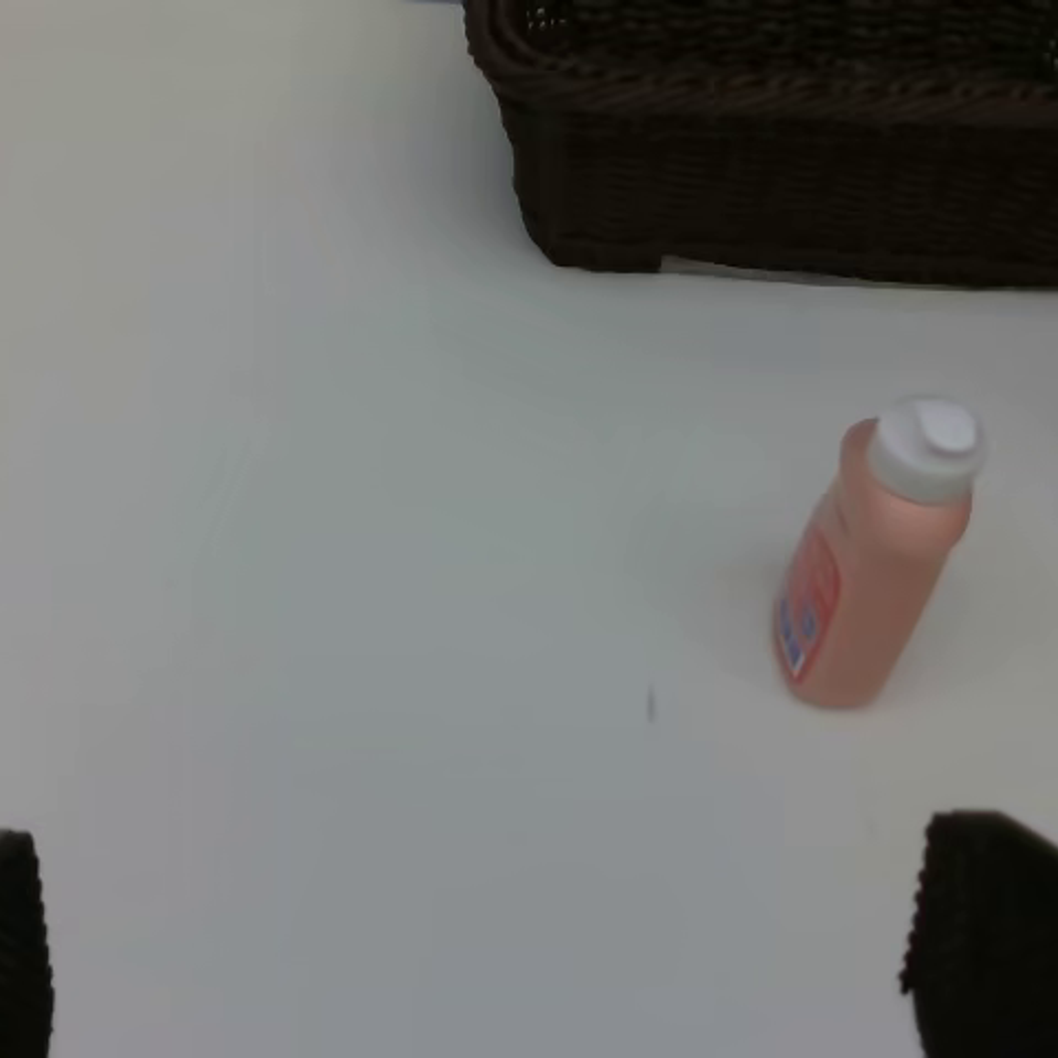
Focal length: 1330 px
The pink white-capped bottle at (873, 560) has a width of 3.8 cm.
